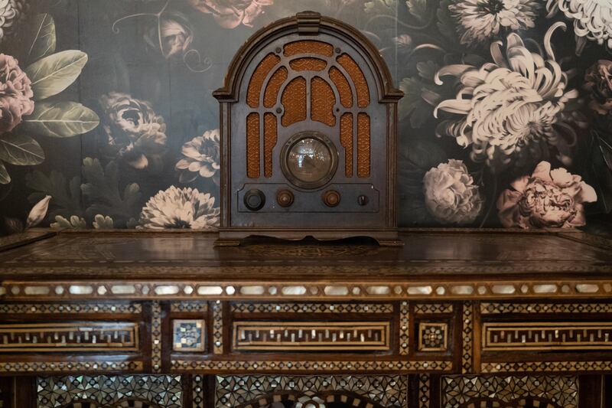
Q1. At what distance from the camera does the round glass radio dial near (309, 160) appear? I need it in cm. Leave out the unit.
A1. 150.1

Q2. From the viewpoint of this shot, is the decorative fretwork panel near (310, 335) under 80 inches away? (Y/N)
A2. Y

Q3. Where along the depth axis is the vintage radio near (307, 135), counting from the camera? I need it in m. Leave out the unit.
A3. 1.502

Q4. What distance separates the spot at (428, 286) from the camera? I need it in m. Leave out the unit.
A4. 1.245

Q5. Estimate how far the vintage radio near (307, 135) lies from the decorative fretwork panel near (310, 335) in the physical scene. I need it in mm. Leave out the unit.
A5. 442

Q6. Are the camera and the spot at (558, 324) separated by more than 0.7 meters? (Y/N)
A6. Y

